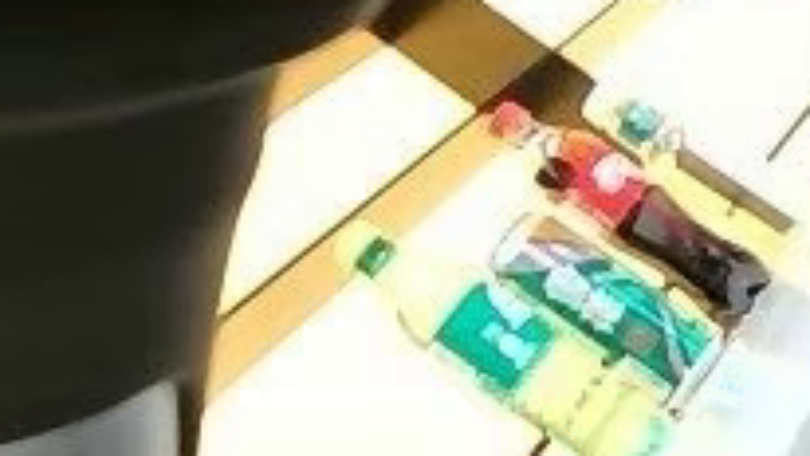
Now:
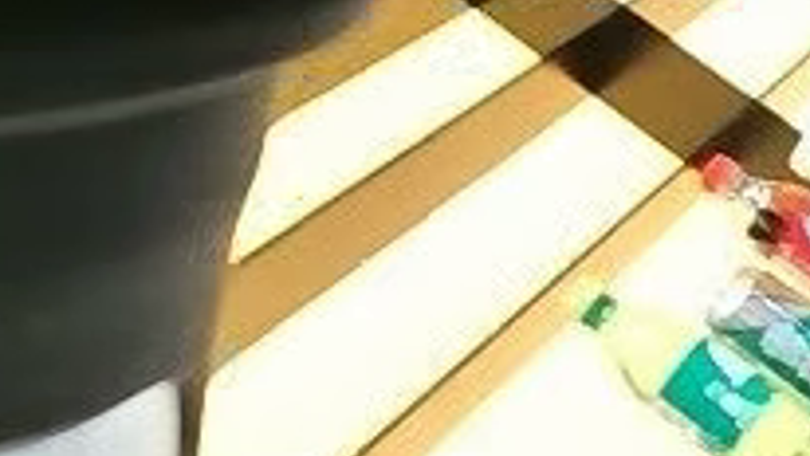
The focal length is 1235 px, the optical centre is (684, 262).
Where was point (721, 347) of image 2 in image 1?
[501, 291]
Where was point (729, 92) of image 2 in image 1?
[526, 42]
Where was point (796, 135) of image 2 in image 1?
[591, 85]
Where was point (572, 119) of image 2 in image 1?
[363, 70]
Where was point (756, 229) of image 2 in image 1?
[544, 176]
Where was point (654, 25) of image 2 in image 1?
out of view
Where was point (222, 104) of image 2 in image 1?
on the gripper
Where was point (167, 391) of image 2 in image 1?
on the gripper
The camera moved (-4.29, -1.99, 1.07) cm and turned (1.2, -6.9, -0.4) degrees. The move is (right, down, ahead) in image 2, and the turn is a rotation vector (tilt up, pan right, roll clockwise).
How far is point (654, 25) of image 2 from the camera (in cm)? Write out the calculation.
Same point in image 1: out of view, so can't triangulate
Estimated depth ≈ 111.2 cm
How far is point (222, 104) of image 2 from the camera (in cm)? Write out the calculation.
Same point in image 1: it moves with the camera, so can't triangulate
Estimated depth ≈ 6.5 cm
